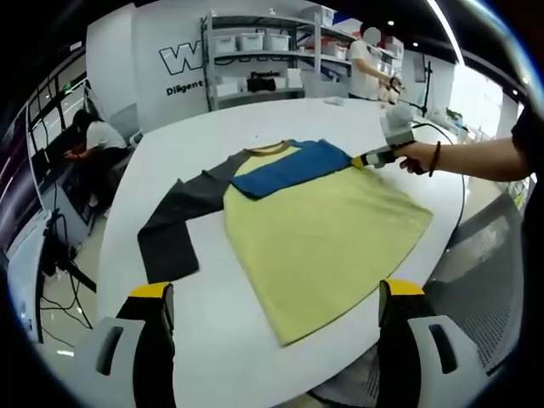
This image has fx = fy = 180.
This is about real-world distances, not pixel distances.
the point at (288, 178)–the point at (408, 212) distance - 10 in
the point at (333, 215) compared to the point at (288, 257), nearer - the point at (288, 257)
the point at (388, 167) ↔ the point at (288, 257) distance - 15 in
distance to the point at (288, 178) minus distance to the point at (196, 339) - 9 in
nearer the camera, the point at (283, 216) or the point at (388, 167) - the point at (283, 216)
